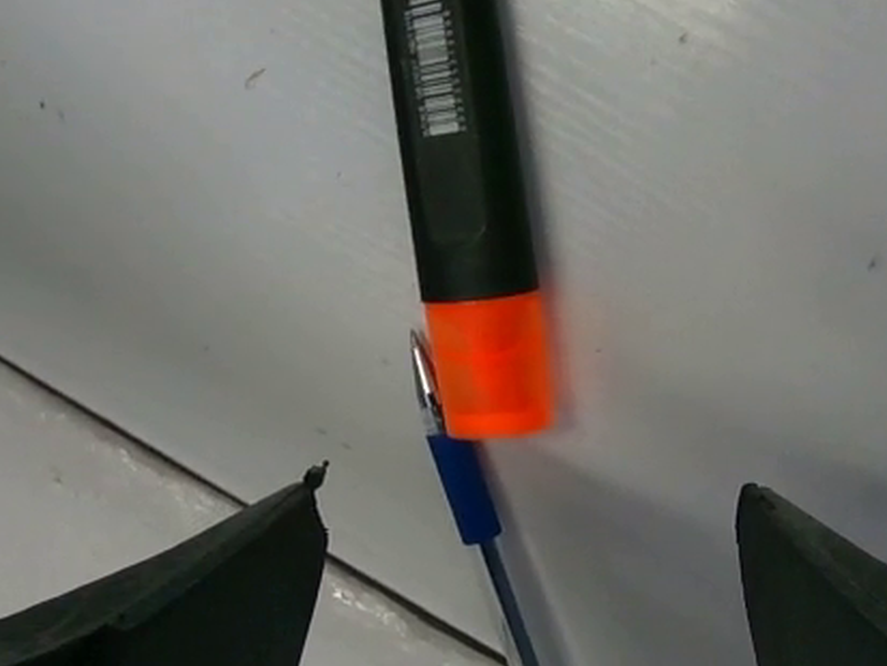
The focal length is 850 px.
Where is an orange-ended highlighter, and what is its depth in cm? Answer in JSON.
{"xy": [452, 104], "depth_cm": 17.2}
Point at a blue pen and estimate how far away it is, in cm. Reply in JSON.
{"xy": [458, 456], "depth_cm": 20.5}
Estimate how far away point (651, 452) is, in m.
0.199
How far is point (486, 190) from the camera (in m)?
0.176
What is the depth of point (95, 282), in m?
0.226
